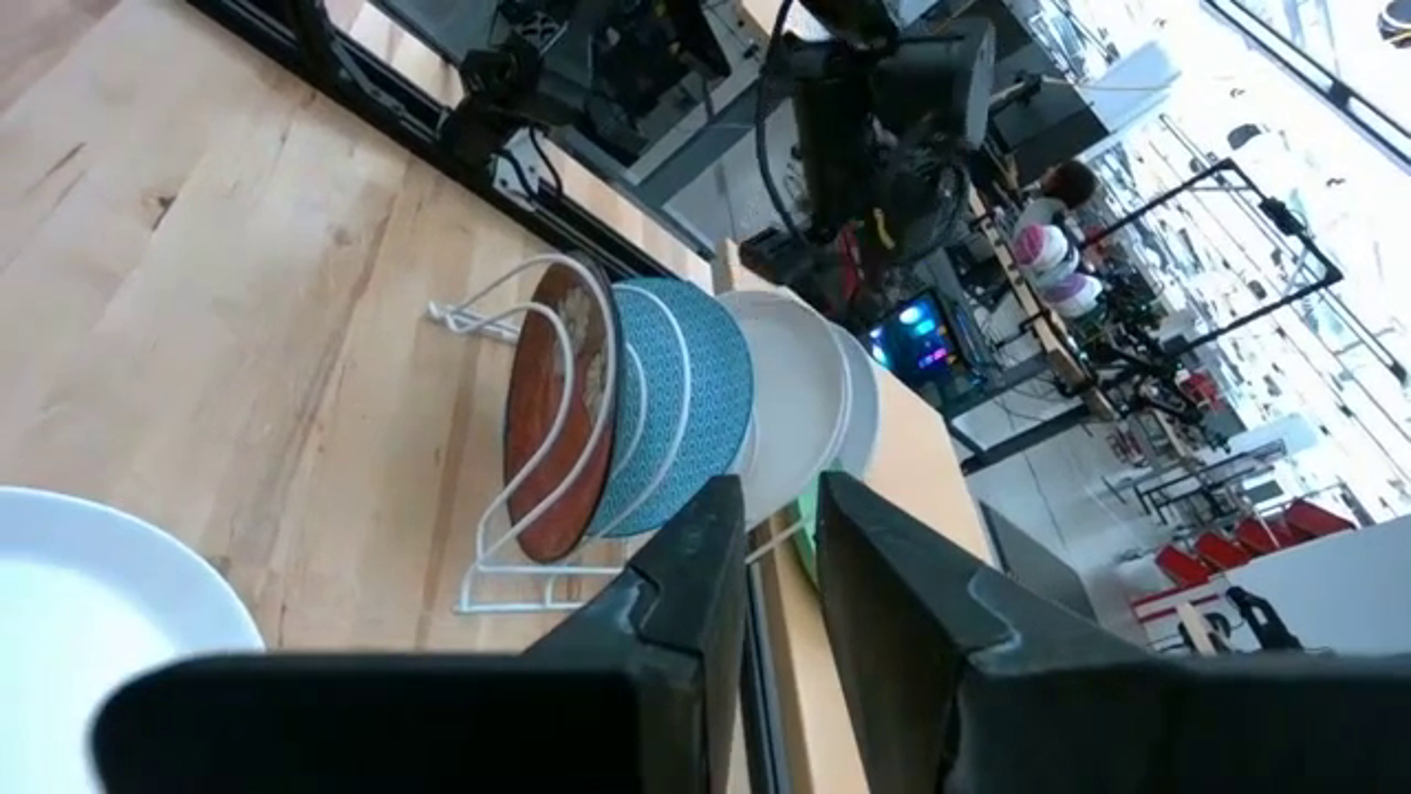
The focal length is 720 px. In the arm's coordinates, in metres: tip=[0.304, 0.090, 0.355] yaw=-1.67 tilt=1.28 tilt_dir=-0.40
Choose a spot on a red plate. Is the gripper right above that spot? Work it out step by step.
Red plate: pixel (552, 537)
Going straight down, the gripper lands: below the image
Gap right in the image ≈ 0.143 m
Gap up in the image ≈ 0.216 m
Image right, in the arm's axes = (cos(yaw), sin(yaw)) = (cos(-1.67), sin(-1.67)) = (-0.099, -0.995)
Image up, in the arm's axes = (-sin(yaw), cos(yaw)) = (0.995, -0.099)
Move = gap right × image right + gap up × image up = 0.143 × (-0.099, -0.995) + 0.216 × (0.995, -0.099) = (0.201, -0.164) m
New position = tip + move = (0.304, 0.090) + (0.201, -0.164) = (0.505, -0.074) m
Length of the move = √(0.201² + (-0.164)²) = 0.259 m
Lined up (within 0.02 m)? 0.259 ≥ 0.02, so no
